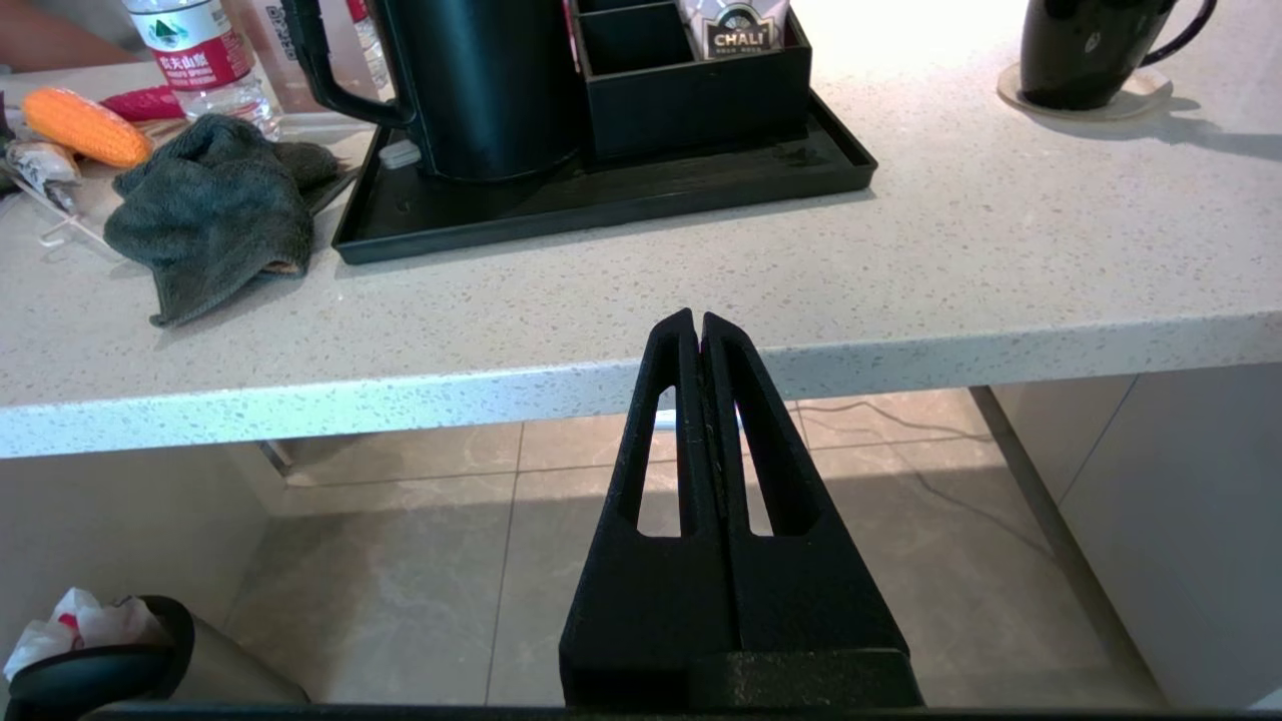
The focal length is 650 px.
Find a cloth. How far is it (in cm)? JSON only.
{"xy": [216, 204], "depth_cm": 44.4}
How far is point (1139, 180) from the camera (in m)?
0.412
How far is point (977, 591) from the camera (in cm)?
108.9
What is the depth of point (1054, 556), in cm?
111.4
